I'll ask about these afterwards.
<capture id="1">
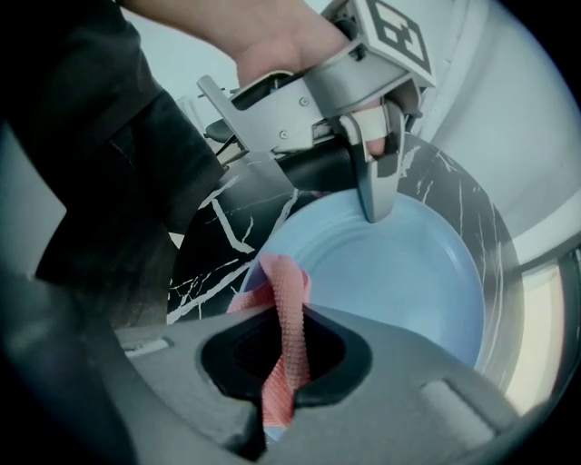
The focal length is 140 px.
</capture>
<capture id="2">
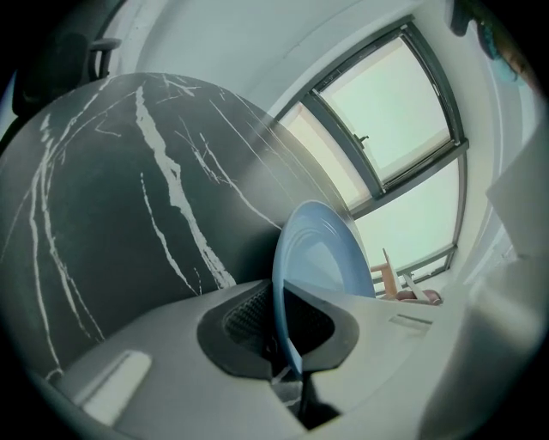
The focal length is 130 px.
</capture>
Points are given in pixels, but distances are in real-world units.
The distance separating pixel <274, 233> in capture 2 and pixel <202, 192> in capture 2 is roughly 9 cm.
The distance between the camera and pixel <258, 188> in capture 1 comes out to 18 cm.
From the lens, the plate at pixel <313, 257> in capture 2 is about 16 cm away.
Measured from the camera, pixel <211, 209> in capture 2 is 11 cm away.
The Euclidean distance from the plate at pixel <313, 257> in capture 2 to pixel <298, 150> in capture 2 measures 38 cm.
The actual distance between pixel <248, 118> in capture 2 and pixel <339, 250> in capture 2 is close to 36 cm.
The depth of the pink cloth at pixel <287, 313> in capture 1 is 8 cm.
